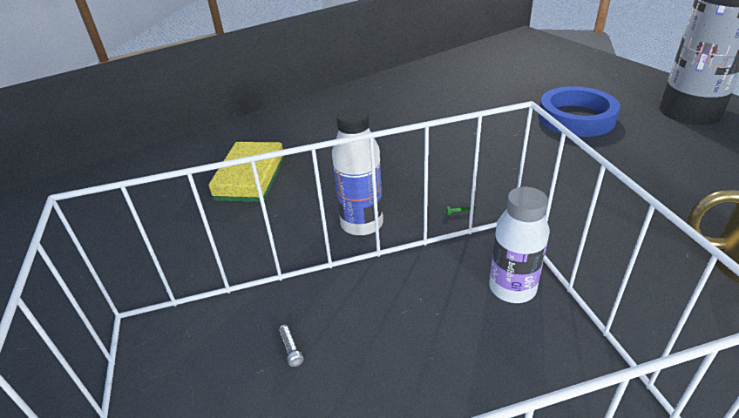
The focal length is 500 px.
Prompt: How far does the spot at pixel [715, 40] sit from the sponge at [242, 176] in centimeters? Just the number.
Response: 58

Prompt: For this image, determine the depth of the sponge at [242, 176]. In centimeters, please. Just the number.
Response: 58

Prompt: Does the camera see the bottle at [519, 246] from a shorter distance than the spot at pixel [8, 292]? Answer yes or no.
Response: yes

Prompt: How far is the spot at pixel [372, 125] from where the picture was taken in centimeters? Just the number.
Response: 71

